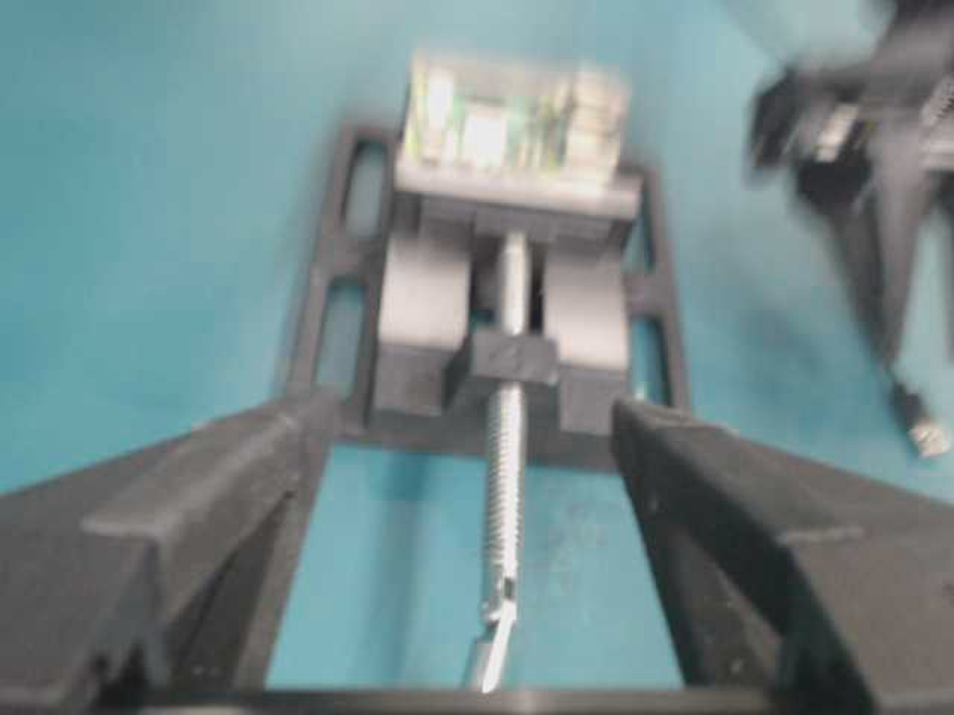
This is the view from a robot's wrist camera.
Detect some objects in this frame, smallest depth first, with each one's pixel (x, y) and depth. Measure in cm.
- metal spring: [507, 425], 31.1 cm
- black plastic frame: [337, 256], 39.0 cm

